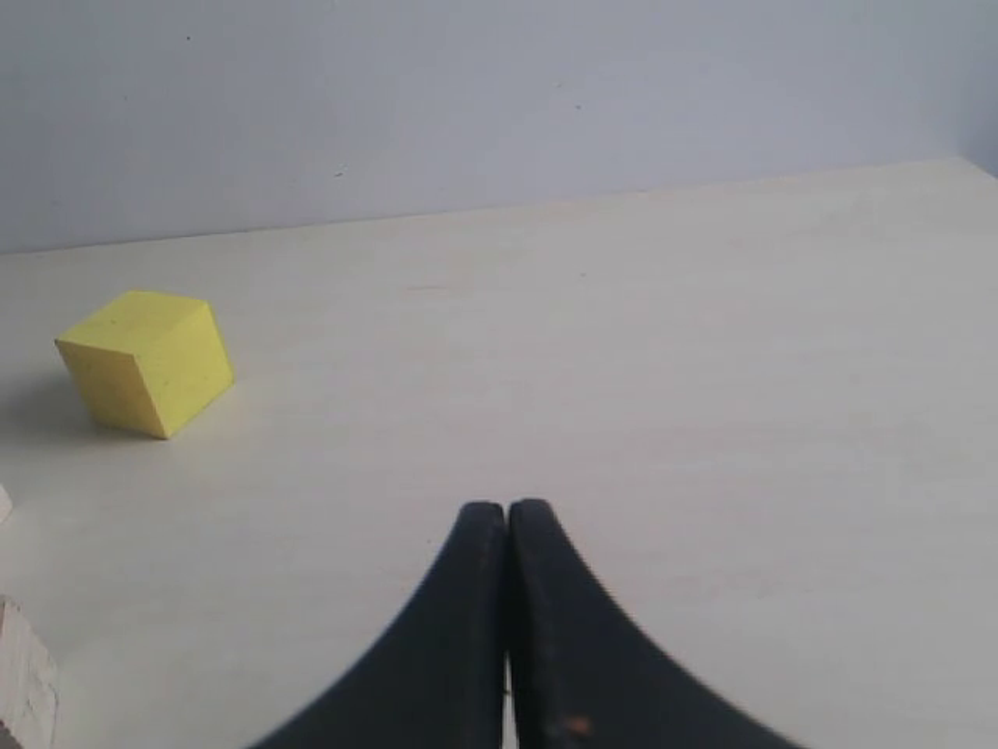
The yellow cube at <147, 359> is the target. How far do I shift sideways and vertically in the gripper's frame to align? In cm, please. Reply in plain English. The alignment correction needed for the yellow cube at <147, 359> in the gripper's frame is 18.9 centimetres to the left and 8.2 centimetres down.
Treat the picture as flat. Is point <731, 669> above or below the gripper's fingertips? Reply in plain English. In the picture, point <731, 669> is below the gripper's fingertips.
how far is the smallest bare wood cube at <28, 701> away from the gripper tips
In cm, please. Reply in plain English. Right now, the smallest bare wood cube at <28, 701> is 26.5 centimetres from the gripper tips.
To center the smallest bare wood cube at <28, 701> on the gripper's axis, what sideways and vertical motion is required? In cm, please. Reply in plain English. To line the gripper up with the smallest bare wood cube at <28, 701> in its own frame, it should move 17.5 centimetres to the left and 15.3 centimetres down.
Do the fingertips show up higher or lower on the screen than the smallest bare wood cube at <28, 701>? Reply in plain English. The fingertips are higher in the image.
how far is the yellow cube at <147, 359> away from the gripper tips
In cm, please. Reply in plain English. Right now, the yellow cube at <147, 359> is 35.9 centimetres from the gripper tips.
